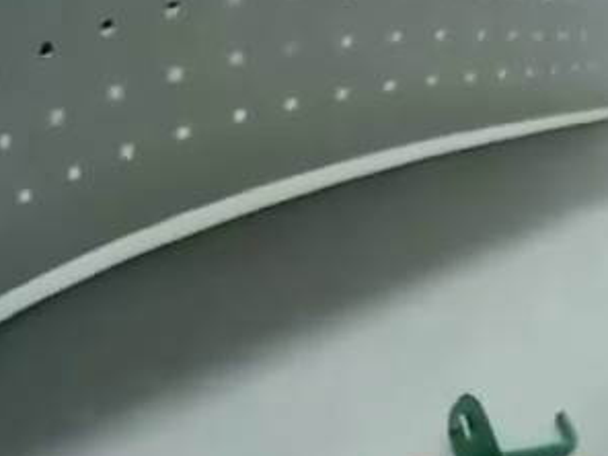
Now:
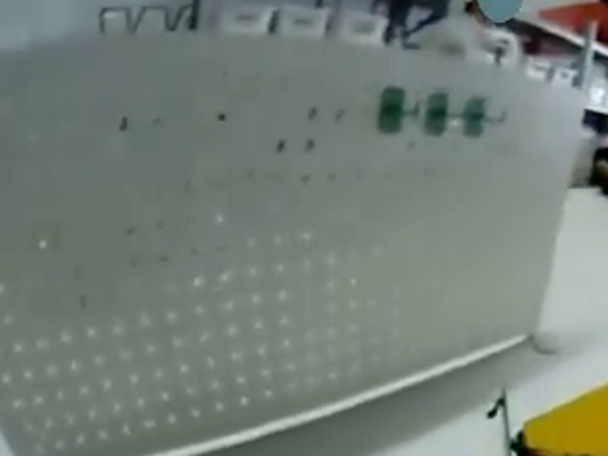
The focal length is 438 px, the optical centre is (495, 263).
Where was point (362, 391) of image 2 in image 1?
[353, 150]
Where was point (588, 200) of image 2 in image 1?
out of view
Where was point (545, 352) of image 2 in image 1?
out of view
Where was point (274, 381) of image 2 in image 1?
[141, 112]
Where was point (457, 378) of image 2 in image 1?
[535, 148]
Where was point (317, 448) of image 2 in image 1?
[233, 281]
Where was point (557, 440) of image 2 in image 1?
moved
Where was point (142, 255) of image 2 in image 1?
out of view
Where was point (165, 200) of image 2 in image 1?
out of view
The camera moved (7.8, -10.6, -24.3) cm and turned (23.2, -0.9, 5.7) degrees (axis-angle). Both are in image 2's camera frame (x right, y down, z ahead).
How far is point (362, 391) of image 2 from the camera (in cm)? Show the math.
Match in image 1: (353, 150)
Lens distortion: too large to triangulate
Estimated depth: about 46.3 cm
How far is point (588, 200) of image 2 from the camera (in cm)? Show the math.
Match in image 1: out of view, so can't triangulate
Estimated depth: about 182.1 cm
